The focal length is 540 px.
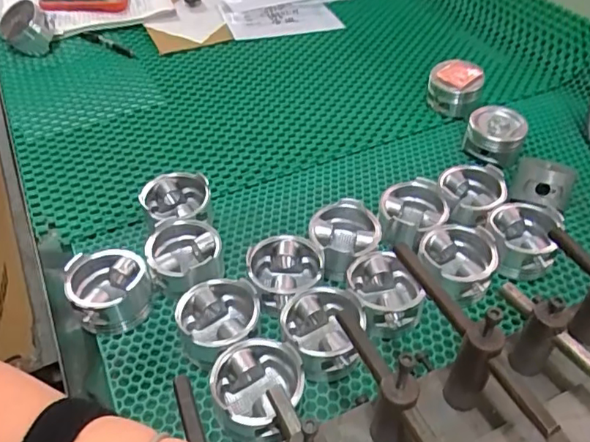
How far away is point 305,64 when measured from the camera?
95.3cm

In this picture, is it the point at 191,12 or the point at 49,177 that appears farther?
the point at 191,12

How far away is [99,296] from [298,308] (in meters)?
0.195

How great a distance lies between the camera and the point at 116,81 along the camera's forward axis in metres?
0.915

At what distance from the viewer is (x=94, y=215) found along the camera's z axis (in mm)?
677

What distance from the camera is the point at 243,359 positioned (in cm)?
48.3

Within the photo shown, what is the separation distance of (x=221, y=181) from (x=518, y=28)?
649mm

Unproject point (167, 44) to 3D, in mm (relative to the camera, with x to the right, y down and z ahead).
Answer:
(-239, -331, 1002)

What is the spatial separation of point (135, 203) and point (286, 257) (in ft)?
0.751

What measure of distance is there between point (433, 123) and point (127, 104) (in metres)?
0.483

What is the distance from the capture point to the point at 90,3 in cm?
99.7

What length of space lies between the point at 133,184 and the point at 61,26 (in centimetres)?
45.1

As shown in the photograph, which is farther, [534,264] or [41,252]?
[41,252]

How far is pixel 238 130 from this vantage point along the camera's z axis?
0.800 meters

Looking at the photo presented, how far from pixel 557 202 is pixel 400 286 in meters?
0.235

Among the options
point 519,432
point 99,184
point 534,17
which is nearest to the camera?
point 519,432

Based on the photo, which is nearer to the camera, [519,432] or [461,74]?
[519,432]

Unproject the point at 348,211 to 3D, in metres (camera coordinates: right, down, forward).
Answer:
(0.063, -0.011, 0.622)

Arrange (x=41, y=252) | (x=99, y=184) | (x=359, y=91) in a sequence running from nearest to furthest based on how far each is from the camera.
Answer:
(x=41, y=252) → (x=99, y=184) → (x=359, y=91)

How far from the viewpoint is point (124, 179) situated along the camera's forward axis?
2.378ft

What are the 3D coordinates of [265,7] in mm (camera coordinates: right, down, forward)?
(-59, -427, 1072)

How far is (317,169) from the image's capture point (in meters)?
0.752

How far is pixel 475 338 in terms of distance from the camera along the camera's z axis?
33.1 cm
